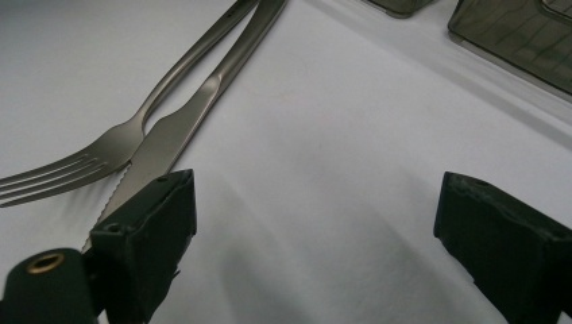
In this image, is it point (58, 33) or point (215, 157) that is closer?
point (215, 157)

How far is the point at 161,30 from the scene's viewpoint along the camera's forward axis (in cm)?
19.1

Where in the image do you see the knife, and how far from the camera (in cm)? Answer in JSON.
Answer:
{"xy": [182, 122], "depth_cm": 14.0}

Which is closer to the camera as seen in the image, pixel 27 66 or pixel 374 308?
pixel 374 308

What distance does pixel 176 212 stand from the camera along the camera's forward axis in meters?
0.08

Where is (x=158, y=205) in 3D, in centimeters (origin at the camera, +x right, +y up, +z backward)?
(-3.1, -1.1, -7.0)

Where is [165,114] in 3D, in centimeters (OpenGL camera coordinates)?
(-6.2, 2.4, -15.0)

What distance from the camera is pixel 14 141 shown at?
0.470 feet

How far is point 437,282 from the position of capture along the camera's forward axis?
0.334 ft

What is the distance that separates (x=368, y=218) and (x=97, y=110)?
145 mm

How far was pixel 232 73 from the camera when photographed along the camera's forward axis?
0.16 meters

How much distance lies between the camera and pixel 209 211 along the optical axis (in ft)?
0.39

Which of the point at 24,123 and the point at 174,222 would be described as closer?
the point at 174,222

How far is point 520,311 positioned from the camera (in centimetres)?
6.0

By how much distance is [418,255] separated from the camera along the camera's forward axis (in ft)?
0.35

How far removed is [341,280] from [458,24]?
0.525 feet

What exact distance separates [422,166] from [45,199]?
6.44 inches
